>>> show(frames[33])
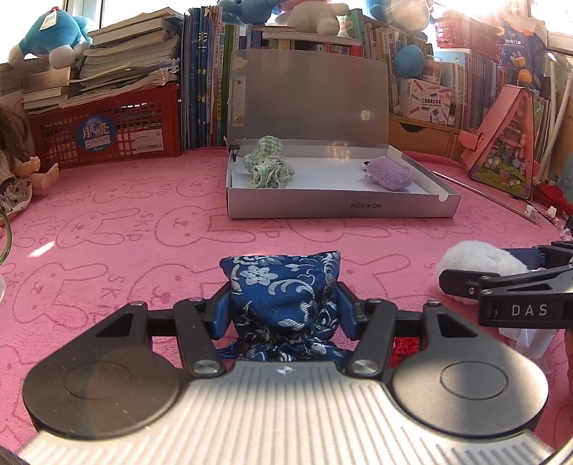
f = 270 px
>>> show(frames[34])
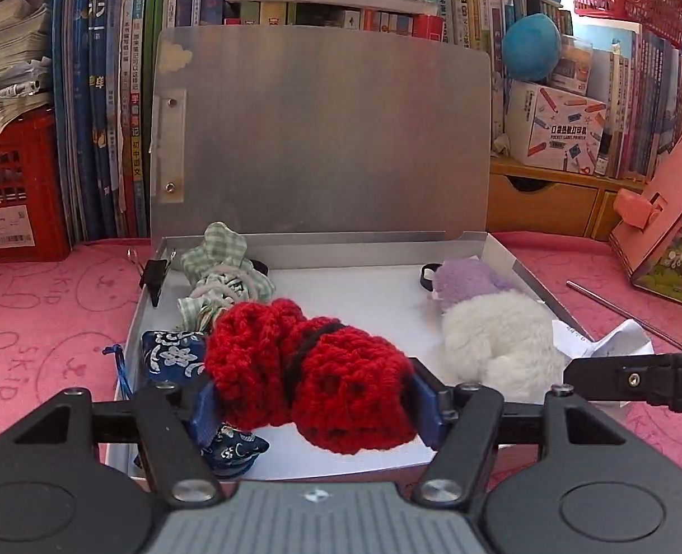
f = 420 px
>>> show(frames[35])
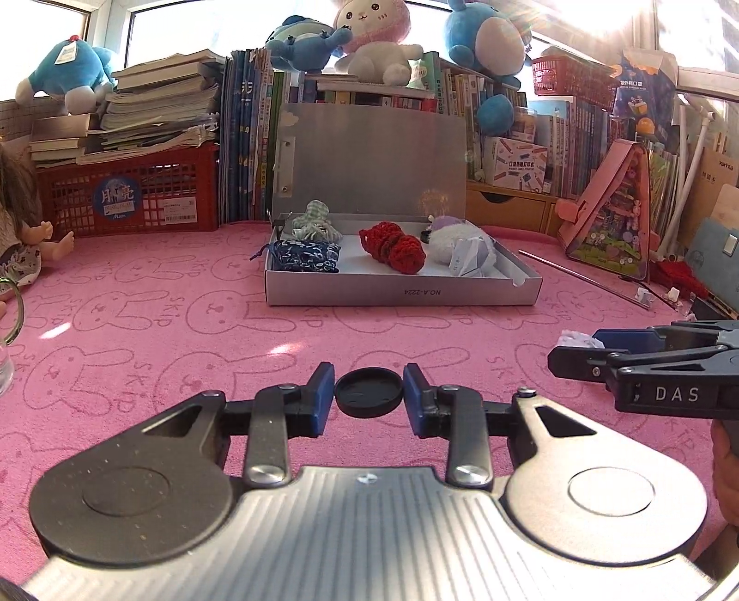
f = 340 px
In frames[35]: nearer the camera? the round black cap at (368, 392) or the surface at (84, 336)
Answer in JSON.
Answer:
{"value": "round black cap at (368, 392)"}
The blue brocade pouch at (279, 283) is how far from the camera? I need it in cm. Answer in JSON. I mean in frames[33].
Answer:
{"value_cm": 13.0}
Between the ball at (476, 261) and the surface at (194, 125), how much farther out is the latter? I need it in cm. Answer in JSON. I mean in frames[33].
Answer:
{"value_cm": 30.3}
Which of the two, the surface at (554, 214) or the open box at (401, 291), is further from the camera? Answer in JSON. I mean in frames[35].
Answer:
{"value": "surface at (554, 214)"}
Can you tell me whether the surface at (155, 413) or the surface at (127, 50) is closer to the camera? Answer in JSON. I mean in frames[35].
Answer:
{"value": "surface at (155, 413)"}
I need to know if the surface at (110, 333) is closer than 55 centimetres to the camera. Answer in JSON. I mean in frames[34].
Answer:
{"value": true}
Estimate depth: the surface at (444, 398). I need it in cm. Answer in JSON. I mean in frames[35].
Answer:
{"value_cm": 10.7}
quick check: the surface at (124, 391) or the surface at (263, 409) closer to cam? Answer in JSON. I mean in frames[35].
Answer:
{"value": "surface at (263, 409)"}
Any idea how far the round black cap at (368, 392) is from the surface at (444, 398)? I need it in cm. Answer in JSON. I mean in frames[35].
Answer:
{"value_cm": 5.2}
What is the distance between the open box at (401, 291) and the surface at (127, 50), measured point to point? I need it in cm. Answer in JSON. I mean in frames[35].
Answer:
{"value_cm": 85.4}
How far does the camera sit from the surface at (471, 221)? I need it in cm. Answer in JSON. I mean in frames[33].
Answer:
{"value_cm": 31.4}
